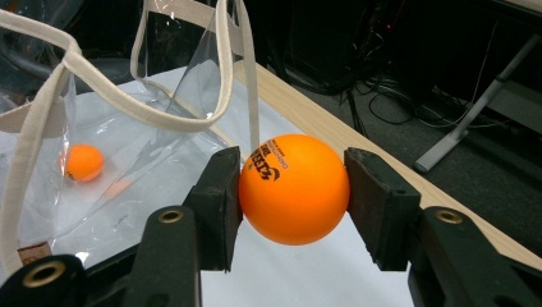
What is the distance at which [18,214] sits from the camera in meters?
0.183

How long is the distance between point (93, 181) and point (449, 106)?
1.877 meters

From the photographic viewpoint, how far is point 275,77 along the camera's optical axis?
0.554m

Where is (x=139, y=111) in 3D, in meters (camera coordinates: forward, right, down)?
(0.142, -0.067, -0.021)

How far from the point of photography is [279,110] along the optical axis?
18.82 inches

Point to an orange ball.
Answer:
[294, 188]

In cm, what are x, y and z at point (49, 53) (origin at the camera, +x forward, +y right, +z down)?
(28.9, -23.2, -10.5)

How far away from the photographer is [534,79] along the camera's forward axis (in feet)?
3.720

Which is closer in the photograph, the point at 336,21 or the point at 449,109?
the point at 336,21

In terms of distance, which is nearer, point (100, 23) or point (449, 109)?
point (100, 23)

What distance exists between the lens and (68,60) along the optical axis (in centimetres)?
14.7

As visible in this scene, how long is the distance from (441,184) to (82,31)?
1.393 m

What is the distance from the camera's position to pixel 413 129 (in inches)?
59.19

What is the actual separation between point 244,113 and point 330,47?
1269 millimetres

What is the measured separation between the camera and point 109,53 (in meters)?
0.341

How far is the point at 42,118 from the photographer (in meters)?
0.158

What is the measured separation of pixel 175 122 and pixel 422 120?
67.03 inches

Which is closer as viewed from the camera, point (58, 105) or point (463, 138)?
point (58, 105)
